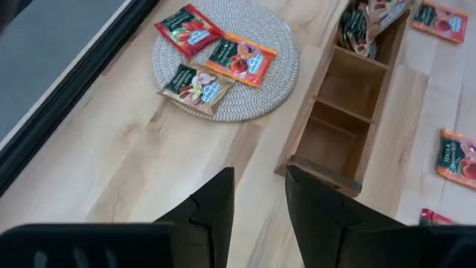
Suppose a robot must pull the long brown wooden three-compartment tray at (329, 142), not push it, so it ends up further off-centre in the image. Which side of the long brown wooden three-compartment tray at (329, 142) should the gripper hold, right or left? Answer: right
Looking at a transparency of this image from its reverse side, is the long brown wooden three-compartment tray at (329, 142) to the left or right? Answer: left
